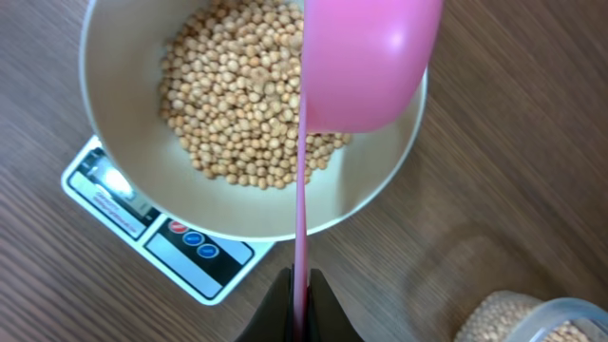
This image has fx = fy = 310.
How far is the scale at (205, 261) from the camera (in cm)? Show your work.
True span ≈ 15.4 cm
Edges: (65, 170), (243, 276)
Span in pixels = √((243 − 65)² + (276 − 170)²) = 207 px
Depth = focal length × true span / span in pixels = 310 × 15.4 / 207 = 23.1 cm
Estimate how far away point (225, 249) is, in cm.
23.3
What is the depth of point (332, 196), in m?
0.181
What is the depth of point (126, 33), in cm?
16.2
